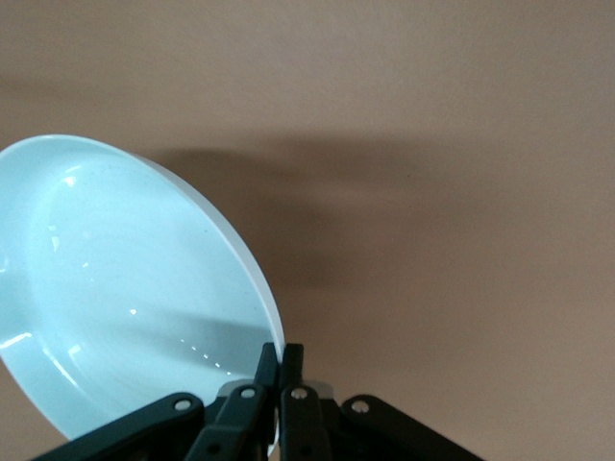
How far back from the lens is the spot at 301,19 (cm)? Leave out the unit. 24.2
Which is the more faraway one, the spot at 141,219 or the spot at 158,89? spot at 158,89
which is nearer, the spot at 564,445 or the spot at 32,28 spot at 32,28
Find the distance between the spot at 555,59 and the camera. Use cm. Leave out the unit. 24.8
